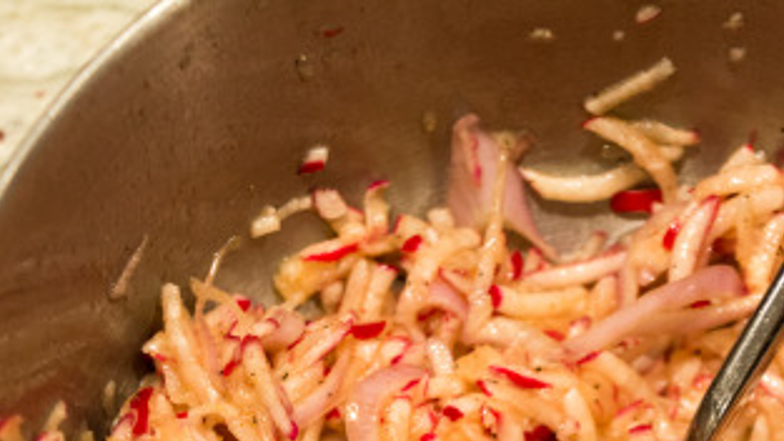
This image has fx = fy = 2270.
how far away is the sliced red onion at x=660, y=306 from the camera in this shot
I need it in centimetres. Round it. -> 37 centimetres
